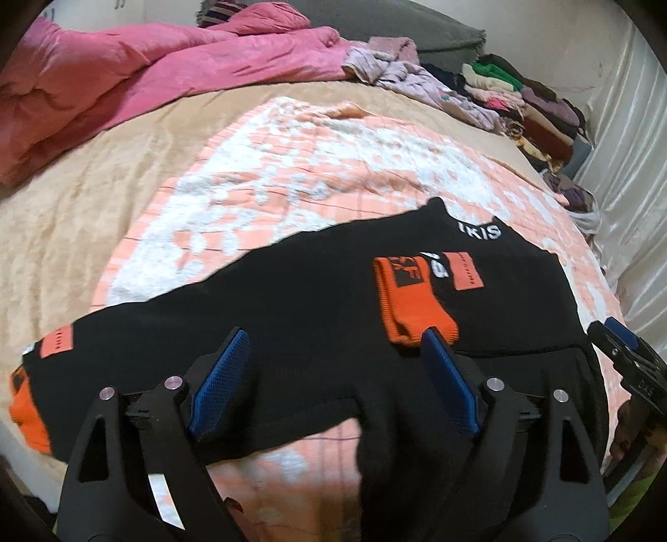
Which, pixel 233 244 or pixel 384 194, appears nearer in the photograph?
pixel 233 244

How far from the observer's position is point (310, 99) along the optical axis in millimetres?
533

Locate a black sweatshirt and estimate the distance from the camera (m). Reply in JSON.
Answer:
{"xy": [299, 299], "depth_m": 0.189}

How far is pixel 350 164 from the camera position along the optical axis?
1.137ft

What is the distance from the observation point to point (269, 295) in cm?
18.7

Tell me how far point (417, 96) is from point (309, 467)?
102.4 centimetres

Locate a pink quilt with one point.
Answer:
[125,83]

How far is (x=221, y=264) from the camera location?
0.209 m

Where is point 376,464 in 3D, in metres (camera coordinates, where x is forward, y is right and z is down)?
(0.128, 0.028, 0.128)

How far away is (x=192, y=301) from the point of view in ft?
0.579

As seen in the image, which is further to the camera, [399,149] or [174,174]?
[399,149]

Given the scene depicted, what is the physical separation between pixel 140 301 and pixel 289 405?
147 millimetres

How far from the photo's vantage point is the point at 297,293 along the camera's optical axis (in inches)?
7.53

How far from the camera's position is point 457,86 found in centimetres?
131.2

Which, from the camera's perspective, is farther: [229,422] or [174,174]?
[174,174]

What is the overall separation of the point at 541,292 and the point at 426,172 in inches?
9.73

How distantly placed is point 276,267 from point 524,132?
1.896 metres

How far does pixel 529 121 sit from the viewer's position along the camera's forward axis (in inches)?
44.72

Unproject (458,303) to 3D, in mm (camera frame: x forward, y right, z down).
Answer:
(222, 119, 36)
